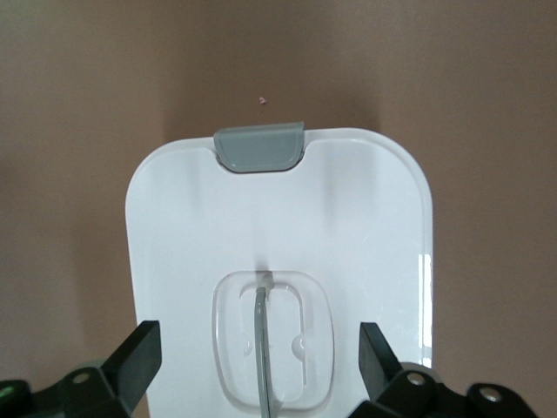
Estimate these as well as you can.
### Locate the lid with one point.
(365,226)

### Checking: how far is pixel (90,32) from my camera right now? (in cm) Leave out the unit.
41.3

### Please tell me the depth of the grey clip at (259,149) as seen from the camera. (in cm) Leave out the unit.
23.6

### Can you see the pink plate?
No.

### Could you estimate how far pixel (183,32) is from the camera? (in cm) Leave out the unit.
39.3

